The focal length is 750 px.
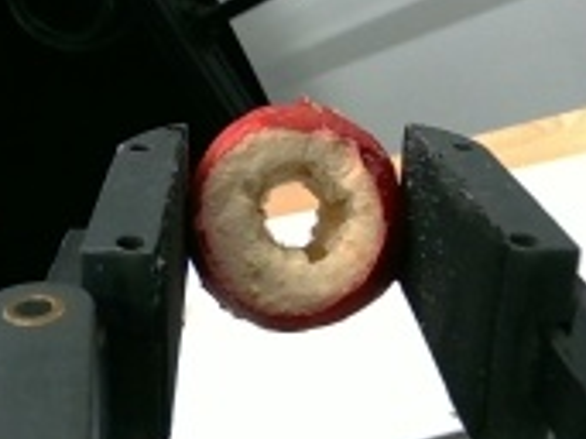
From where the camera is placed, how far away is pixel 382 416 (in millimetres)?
314

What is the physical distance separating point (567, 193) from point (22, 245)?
1.11 m

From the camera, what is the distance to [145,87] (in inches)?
59.05

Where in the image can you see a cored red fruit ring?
[296,210]

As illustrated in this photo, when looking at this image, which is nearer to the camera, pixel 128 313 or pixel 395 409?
pixel 128 313

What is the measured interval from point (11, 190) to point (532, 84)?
3.311 feet

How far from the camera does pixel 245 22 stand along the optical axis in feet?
5.65

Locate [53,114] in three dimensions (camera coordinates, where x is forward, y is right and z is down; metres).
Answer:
(1.355, -0.451, -0.196)

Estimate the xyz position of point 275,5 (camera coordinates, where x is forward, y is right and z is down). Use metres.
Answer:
(1.655, -0.041, -0.488)

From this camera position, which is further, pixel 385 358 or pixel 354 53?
pixel 354 53

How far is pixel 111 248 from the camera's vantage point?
7.4 cm

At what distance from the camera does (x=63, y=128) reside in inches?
53.82

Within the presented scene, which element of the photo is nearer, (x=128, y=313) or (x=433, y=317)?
(x=128, y=313)

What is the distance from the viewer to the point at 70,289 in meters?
0.07

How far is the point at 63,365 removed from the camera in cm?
6.2

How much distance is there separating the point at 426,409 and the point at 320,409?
5.6cm

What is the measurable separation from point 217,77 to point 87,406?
1481 mm

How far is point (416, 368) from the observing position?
1.071 ft
